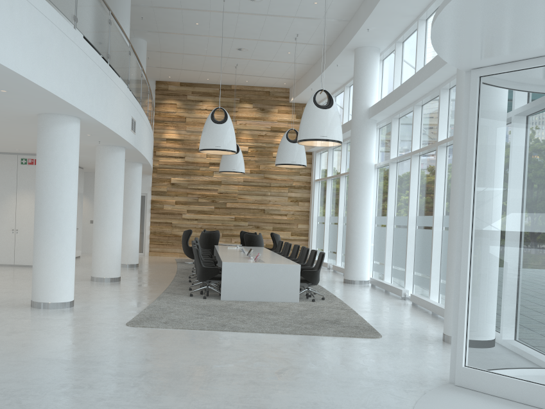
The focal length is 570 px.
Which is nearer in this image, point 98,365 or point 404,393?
point 404,393

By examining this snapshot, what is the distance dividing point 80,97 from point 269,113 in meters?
14.1

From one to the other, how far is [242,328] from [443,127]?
227 inches

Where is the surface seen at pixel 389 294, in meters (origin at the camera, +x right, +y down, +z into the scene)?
(2.66, 2.05, 12.96)

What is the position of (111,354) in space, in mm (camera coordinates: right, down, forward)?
(-1792, 1663, 6204)

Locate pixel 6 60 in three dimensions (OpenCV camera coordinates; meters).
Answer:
(-2.88, -1.56, 6.17)

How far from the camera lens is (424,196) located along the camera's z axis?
39.8 ft

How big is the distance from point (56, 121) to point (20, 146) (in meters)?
5.43

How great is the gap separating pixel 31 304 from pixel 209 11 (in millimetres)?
8667

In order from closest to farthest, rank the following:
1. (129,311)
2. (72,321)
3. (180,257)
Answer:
(72,321), (129,311), (180,257)

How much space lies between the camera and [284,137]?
51.9 ft

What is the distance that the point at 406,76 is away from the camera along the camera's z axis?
1386 cm

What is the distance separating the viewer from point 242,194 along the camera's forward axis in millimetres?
22044

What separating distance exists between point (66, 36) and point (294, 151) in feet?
27.8

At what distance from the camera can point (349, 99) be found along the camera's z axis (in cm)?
1898

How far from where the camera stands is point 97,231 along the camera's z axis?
41.9 ft

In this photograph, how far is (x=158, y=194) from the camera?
21.8 meters

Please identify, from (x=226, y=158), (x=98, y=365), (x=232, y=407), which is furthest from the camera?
(x=226, y=158)

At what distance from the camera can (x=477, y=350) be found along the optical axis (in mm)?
5519

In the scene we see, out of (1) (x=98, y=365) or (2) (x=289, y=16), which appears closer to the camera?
(1) (x=98, y=365)

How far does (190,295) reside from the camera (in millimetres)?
10963

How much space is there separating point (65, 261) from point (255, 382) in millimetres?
4891

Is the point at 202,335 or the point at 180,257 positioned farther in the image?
the point at 180,257
